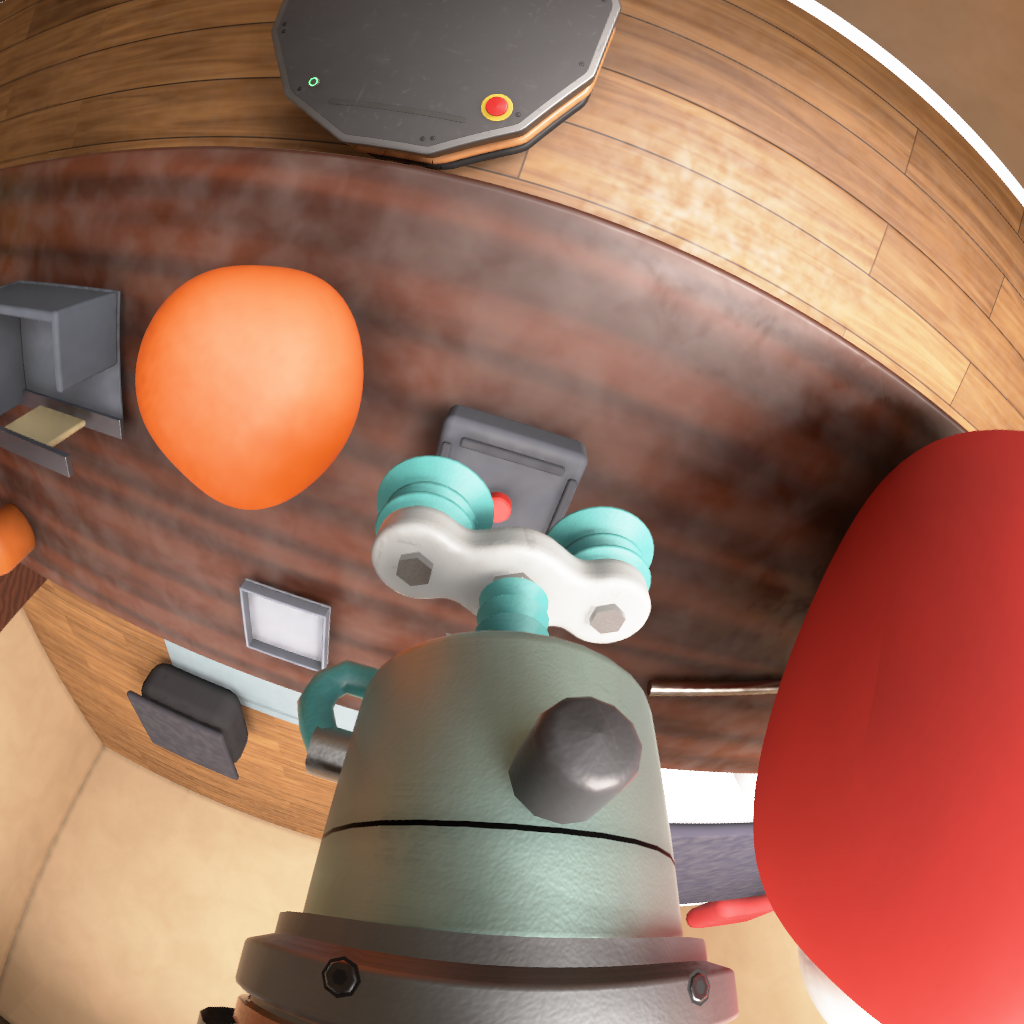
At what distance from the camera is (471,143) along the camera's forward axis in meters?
0.57

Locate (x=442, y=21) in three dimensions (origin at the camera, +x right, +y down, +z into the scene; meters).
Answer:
(-0.105, -0.742, 0.451)

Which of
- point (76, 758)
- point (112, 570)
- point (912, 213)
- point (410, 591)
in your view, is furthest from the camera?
point (76, 758)

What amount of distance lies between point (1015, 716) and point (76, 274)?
0.61 metres

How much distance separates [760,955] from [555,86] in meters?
3.60

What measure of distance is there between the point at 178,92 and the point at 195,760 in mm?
2515

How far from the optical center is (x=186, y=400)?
16.4 centimetres

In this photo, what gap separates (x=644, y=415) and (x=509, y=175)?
30.95 inches

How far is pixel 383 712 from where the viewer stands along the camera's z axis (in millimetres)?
61

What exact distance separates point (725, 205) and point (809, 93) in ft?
1.24

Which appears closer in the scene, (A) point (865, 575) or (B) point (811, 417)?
(A) point (865, 575)

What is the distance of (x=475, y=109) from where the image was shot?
53.8cm

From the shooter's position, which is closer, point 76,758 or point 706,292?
point 706,292

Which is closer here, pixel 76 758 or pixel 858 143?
pixel 858 143

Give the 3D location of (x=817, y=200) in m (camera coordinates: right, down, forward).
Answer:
(0.667, -0.680, 0.746)

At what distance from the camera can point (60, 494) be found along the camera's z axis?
0.36 metres

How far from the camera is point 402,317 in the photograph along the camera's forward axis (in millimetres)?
272

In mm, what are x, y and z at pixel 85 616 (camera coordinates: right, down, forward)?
(-2073, 508, 1651)

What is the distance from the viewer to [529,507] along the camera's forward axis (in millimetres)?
301

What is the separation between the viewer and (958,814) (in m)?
0.09

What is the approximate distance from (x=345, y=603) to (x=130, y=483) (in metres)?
0.24

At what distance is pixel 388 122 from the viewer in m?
0.55

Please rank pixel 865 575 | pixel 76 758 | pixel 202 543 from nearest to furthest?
pixel 865 575
pixel 202 543
pixel 76 758
